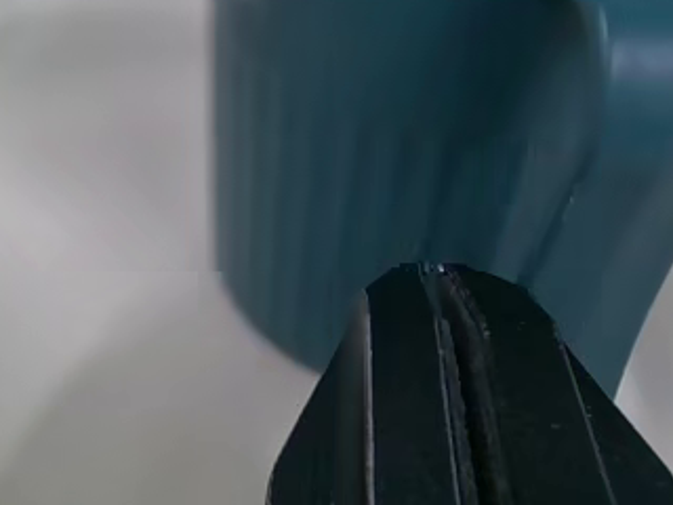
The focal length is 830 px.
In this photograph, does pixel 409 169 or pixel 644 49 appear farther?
pixel 409 169

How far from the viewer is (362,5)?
0.324ft

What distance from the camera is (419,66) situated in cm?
10.0

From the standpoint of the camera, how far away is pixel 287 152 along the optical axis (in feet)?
0.392

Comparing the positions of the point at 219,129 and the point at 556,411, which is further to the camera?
the point at 219,129

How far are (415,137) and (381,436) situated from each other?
53mm

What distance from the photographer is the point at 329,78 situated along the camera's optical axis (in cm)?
10.8

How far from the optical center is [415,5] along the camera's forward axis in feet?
0.315

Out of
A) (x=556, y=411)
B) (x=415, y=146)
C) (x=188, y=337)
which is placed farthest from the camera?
(x=188, y=337)

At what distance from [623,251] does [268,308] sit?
2.79 inches

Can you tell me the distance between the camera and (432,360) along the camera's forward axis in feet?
0.231

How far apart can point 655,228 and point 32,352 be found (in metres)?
0.106

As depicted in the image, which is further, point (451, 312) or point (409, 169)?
point (409, 169)

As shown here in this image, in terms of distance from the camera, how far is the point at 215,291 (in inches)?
6.27

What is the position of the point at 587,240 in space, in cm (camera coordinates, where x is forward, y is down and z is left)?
(8.4, -0.1, -2.5)

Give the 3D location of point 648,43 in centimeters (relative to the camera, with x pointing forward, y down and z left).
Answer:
(7.7, -1.9, -2.9)

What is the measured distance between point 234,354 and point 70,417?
0.030 metres

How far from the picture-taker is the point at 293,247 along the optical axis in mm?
129

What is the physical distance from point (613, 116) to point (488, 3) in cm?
2.3

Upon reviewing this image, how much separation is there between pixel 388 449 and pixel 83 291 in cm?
10.8

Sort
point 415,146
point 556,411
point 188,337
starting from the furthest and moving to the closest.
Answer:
point 188,337, point 415,146, point 556,411

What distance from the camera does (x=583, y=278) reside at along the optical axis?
8.9 cm

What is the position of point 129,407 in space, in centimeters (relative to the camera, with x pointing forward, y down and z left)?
(13.8, 2.6, 3.4)
